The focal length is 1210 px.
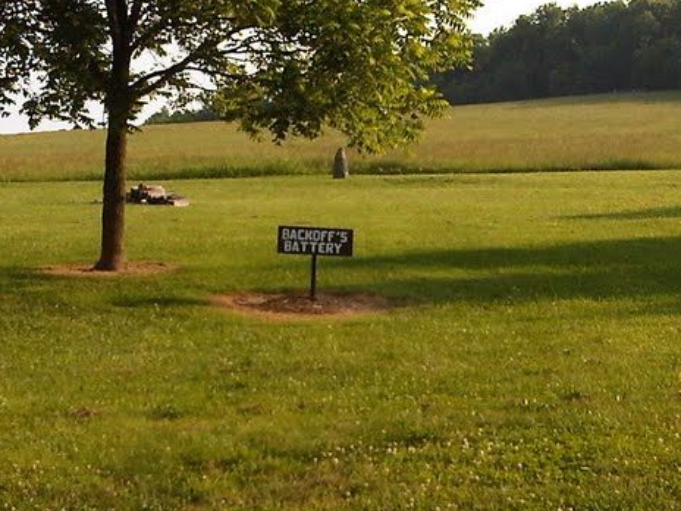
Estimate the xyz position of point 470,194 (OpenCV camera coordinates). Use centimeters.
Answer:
(431, -200, 4030)

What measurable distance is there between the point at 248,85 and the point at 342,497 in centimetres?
1371

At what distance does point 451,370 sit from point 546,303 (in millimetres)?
5581

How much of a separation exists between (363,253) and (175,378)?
473 inches

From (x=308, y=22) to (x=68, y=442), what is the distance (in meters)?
10.7

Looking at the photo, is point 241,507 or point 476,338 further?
point 476,338

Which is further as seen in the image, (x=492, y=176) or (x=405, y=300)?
(x=492, y=176)

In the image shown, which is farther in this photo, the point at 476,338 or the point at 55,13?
the point at 55,13

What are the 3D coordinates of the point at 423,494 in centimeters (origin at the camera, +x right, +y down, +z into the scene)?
(60, 173, 866)

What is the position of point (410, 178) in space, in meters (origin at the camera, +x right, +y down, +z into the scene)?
(2.86, -3.13, 49.81)

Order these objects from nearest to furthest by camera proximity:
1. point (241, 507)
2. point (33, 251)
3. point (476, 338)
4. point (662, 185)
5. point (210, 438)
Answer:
1. point (241, 507)
2. point (210, 438)
3. point (476, 338)
4. point (33, 251)
5. point (662, 185)

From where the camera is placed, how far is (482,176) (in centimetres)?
5054

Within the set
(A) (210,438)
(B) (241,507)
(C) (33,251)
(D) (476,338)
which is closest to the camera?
(B) (241,507)

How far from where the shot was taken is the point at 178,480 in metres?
9.11

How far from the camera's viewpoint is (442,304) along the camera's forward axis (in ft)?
61.6

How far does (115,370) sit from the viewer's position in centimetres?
1366

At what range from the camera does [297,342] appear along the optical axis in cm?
1538

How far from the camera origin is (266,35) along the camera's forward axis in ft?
68.0

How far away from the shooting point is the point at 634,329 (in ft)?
53.1

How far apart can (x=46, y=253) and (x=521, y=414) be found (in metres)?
15.7

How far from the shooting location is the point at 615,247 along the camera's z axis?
83.4 feet

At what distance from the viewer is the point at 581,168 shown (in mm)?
55623

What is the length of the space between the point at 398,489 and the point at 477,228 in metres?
21.2
